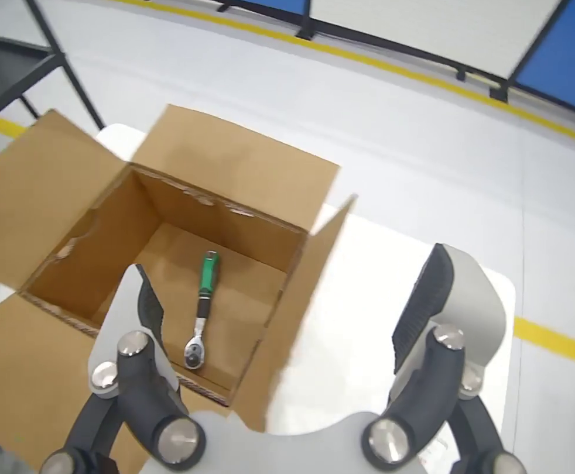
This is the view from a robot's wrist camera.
**Question:** depth from camera for the spot at (555,387)
In centimetres, please.
**Answer:** 103.1

**Question:** From this vantage point, how far off is the spot at (322,425), in centimetres?
**Answer:** 42.1

**Question:** Depth reading at the spot at (530,129), in centimetres?
**Answer:** 176.6

**Question:** Find the depth of the spot at (430,241). In centimetres, please.
**Answer:** 132.8

**Question:** I'm trying to figure out how much farther back the spot at (565,416) is than the spot at (134,253). Any idea, in centimetres?
**Answer:** 45.1

